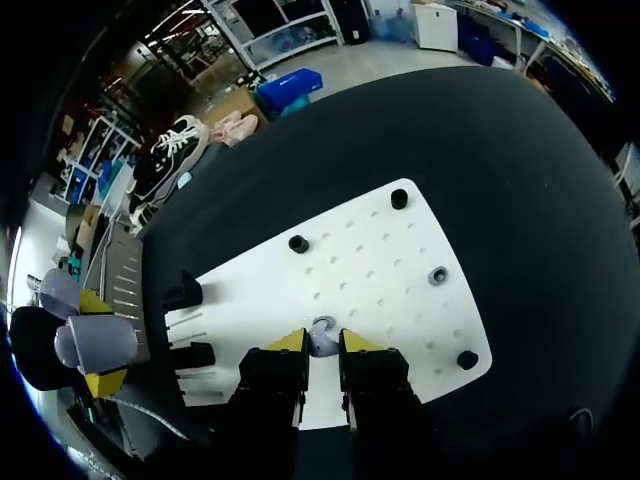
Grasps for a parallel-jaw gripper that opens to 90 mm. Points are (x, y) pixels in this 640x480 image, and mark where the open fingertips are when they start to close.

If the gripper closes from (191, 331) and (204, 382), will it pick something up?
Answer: Yes

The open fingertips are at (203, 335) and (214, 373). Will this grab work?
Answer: Yes

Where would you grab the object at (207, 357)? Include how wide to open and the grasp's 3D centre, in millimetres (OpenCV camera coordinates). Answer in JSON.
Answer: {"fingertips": [[193, 335], [205, 377]], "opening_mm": 44, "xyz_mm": [-120, 101, 158]}

